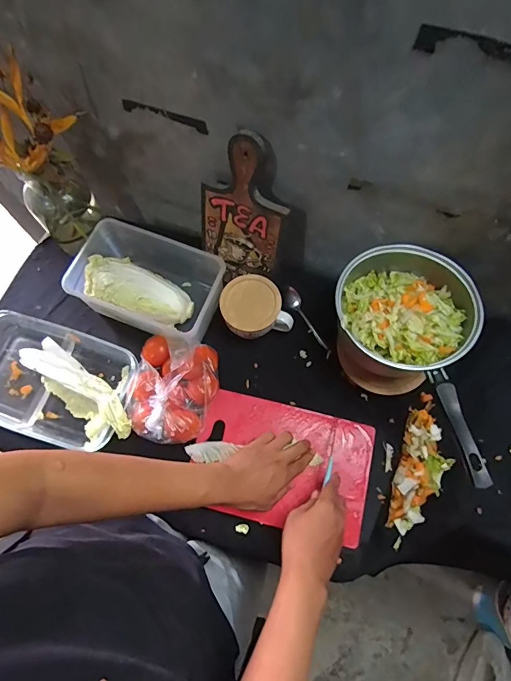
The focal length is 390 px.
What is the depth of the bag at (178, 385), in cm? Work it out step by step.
Opposite edges: (158, 339), (158, 443)
Actual size ≈ 16.5 cm
Size in the image = 443 - 339 = 104 px
Distance from the camera = focal length * actual size / size in the image = 390 * 16.5 / 104 = 61.9 cm
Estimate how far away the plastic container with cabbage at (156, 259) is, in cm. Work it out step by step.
Opposite edges: (75, 257), (216, 308)
Actual size ≈ 26.5 cm
Size in the image = sqrt((216 - 75)^2 + (308 - 257)^2) = 150 px
Distance from the camera = focal length * actual size / size in the image = 390 * 26.5 / 150 = 68.9 cm
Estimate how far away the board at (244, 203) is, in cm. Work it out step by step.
Opposite edges: (241, 130), (250, 273)
Actual size ≈ 22.0 cm
Size in the image = sqrt((250 - 241)^2 + (273 - 130)^2) = 143 px
Distance from the camera = focal length * actual size / size in the image = 390 * 22.0 / 143 = 60.0 cm
